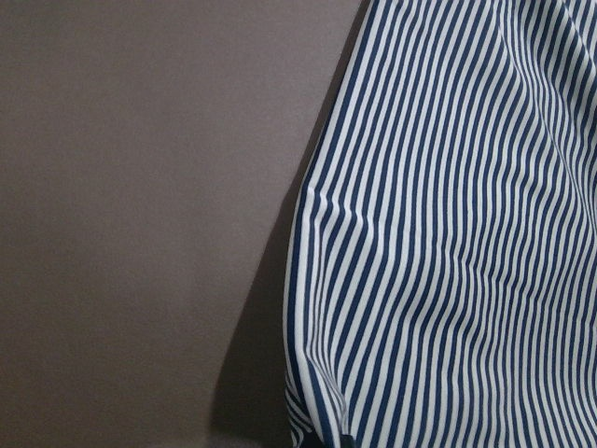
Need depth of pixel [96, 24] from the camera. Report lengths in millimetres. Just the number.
167
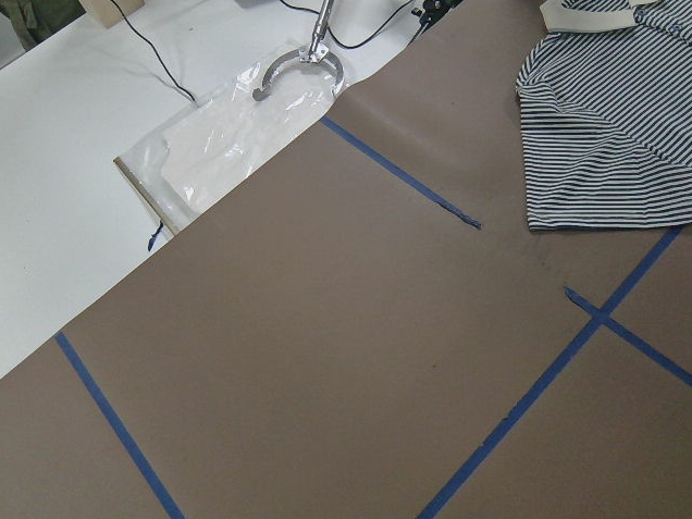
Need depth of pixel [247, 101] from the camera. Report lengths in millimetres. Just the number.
832
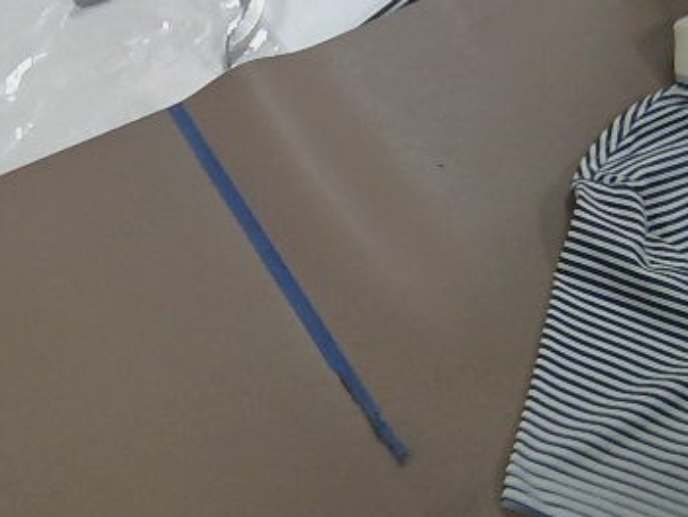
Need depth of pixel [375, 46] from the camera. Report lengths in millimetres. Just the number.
594
